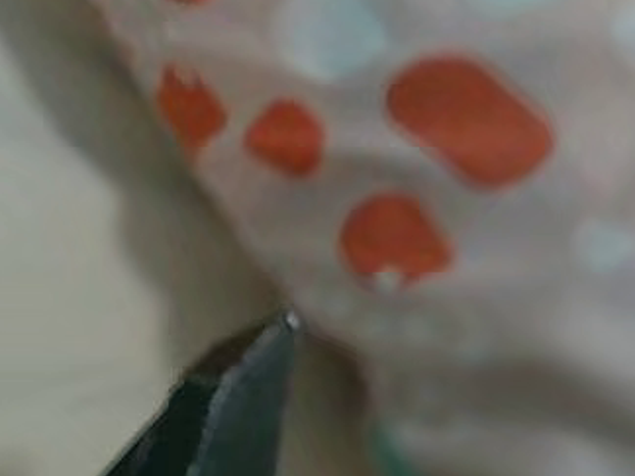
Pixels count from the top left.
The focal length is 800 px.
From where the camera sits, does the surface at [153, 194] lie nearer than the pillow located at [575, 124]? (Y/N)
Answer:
N.
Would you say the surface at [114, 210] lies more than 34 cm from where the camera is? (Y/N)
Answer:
N.
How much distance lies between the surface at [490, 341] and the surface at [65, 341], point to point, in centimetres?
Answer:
Roughly 12 cm in a straight line.
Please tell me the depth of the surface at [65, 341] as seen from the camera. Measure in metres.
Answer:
Somewhere near 0.22 m.
